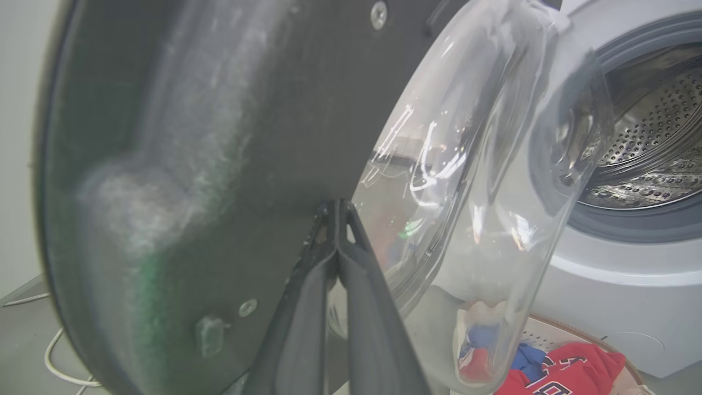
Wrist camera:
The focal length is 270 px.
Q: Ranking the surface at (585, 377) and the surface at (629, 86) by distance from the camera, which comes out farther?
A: The surface at (585, 377) is deeper.
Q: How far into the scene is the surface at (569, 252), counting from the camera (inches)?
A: Roughly 19.0in from the viewpoint.
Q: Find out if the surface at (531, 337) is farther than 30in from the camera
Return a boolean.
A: False
